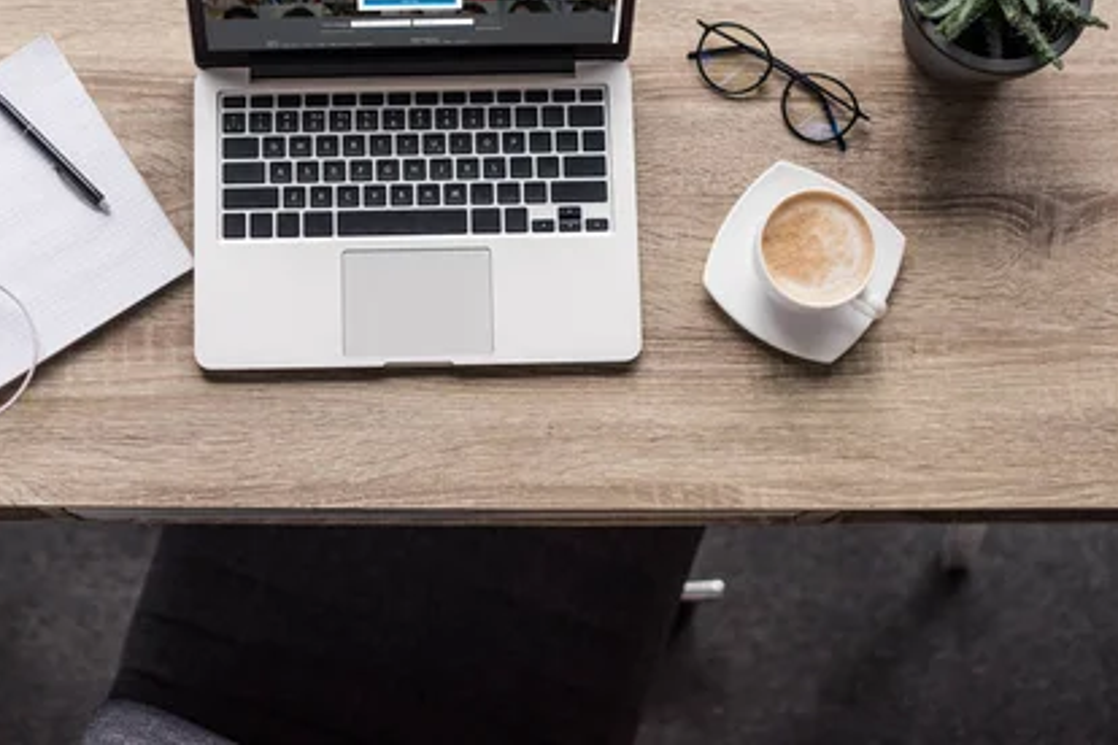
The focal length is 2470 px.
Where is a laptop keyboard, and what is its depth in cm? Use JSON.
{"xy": [414, 163], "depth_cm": 173.2}
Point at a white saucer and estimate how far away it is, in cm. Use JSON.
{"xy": [754, 292], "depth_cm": 171.5}
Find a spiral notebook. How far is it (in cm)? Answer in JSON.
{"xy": [33, 219], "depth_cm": 173.4}
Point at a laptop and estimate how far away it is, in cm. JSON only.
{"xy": [411, 109], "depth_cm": 174.0}
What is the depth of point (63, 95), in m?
1.762
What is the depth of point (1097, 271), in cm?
173.3
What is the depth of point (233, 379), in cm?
170.7
